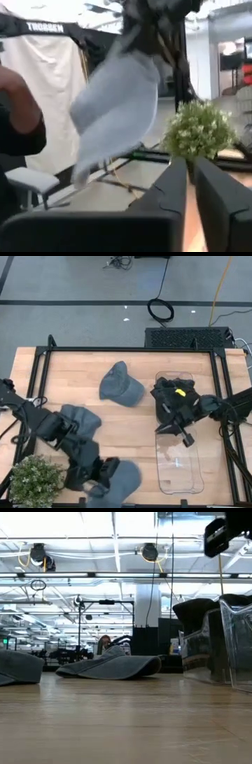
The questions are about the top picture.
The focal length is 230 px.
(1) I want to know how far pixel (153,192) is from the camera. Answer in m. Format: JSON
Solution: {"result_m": 0.07}
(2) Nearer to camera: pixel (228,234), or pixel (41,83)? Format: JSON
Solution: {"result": "pixel (228,234)"}
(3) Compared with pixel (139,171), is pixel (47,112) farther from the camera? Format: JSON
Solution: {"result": false}
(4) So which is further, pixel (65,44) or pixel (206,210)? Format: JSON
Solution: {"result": "pixel (65,44)"}
